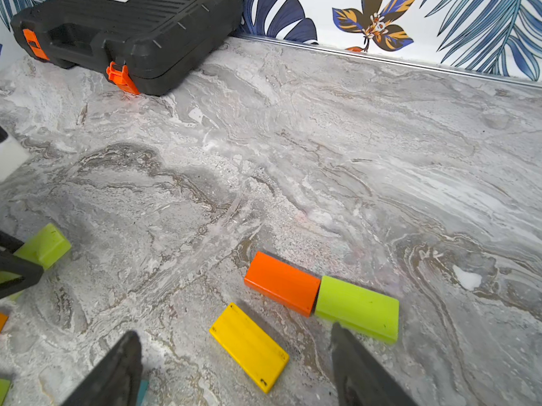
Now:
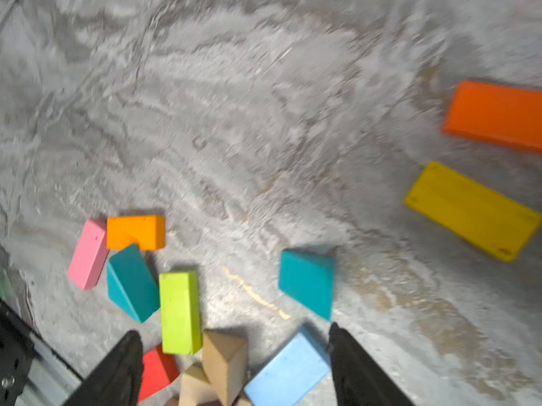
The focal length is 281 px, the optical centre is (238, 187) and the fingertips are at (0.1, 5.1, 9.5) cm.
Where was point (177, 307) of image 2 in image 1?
out of view
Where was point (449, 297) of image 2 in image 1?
out of view
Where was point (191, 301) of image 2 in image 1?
out of view
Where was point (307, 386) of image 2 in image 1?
out of view
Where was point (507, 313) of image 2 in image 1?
out of view
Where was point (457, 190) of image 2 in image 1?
[242, 326]
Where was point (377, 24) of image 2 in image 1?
[224, 206]
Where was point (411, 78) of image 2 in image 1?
[236, 244]
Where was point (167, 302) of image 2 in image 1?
out of view
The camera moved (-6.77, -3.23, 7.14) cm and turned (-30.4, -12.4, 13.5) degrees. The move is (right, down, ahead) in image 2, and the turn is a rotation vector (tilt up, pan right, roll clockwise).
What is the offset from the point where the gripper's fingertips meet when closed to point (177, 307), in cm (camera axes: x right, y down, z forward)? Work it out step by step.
Same point in image 1: out of view, so can't triangulate
Estimated depth: about 23.2 cm
Right of the camera: about -5.0 cm
Down from the camera: about 9.3 cm
From the fingertips = (right, down, depth) - fingertips = (-5.0, 9.3, 23.2) - (0.1, 5.1, 9.5) = (-5.1, 4.2, 13.7) cm
Between the fingers? no
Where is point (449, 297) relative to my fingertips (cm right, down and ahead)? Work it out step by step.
Same point in image 1: out of view, so can't triangulate
Estimated depth: about 17.7 cm
Right of the camera: about 13.3 cm
Down from the camera: about 6.5 cm
From the fingertips = (right, down, depth) - fingertips = (13.3, 6.5, 17.7) - (0.1, 5.1, 9.5) = (13.2, 1.4, 8.2) cm
Between the fingers? no
